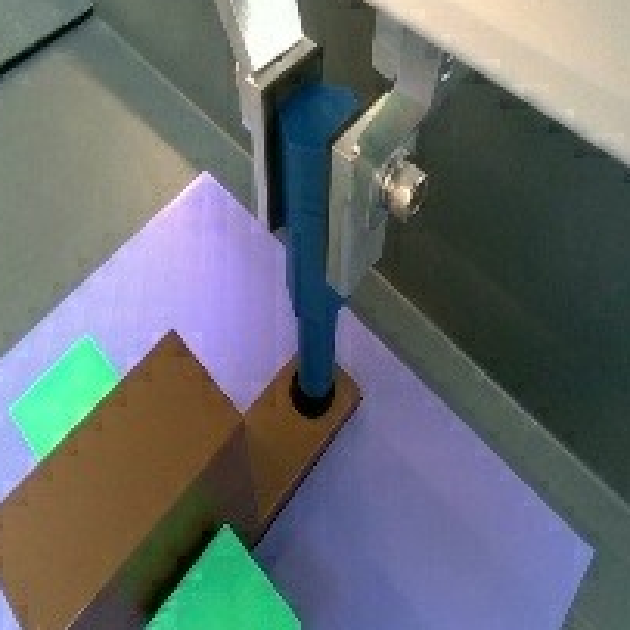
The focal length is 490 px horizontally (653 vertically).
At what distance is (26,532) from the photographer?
10.6cm

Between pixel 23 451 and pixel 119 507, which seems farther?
pixel 23 451

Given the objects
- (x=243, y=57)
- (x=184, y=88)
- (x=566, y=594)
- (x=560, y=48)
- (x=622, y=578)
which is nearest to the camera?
(x=560, y=48)

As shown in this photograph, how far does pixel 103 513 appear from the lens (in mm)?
108

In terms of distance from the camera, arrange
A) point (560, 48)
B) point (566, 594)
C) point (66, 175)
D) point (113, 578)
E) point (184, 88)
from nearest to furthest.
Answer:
point (560, 48)
point (113, 578)
point (566, 594)
point (66, 175)
point (184, 88)

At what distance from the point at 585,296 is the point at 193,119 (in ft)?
0.908

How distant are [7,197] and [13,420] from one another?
0.583ft

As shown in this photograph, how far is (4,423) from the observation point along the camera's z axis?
0.200 meters

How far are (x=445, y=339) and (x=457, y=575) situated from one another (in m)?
0.127

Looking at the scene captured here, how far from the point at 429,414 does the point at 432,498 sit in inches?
1.10

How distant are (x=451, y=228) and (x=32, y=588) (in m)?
0.231

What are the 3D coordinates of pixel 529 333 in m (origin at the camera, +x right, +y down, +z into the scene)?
(0.113, 0.007, 0.259)

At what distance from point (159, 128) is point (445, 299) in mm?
228

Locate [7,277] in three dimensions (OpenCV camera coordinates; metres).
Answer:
(-0.195, -0.018, 0.297)

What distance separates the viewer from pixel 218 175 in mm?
342

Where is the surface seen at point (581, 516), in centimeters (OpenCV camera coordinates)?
(13.6, 7.8, 25.0)

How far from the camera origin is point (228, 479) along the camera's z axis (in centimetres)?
13.1

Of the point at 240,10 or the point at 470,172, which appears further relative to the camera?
the point at 470,172

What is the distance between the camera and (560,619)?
0.178m

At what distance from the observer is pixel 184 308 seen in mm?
229

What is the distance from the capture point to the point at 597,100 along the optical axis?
6.3cm

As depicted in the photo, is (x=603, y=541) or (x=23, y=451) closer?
(x=23, y=451)

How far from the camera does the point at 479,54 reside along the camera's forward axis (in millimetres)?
71
